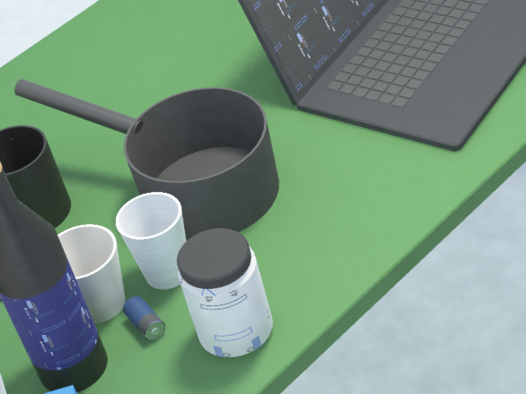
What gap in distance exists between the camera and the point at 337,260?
55.66 inches

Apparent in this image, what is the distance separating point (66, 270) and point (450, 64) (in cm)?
60.6

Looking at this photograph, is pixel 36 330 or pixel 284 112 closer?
pixel 36 330

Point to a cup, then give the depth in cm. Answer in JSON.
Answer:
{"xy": [88, 258], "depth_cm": 142.9}

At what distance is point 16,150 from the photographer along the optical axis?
1.560 meters

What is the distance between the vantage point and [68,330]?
1.289 meters

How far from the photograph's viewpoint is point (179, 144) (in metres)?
1.577

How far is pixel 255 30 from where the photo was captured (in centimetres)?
156.5

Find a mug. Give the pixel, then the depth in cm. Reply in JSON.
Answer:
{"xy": [36, 176], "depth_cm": 149.0}

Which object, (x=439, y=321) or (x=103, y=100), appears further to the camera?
(x=439, y=321)

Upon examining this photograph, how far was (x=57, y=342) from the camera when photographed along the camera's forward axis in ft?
4.233

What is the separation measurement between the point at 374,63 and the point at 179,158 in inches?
11.13

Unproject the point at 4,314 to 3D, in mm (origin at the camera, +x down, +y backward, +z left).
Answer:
(134, -1450, 294)

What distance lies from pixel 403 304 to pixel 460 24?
0.834 meters

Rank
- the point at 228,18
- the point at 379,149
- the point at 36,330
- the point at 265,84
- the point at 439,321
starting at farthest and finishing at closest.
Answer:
the point at 439,321, the point at 228,18, the point at 265,84, the point at 379,149, the point at 36,330

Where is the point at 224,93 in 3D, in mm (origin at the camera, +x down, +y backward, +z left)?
(-124, -1530, 46)

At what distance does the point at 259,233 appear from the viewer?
1.469 meters

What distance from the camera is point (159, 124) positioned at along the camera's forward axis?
5.066ft

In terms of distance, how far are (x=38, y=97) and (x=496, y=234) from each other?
1.190 meters
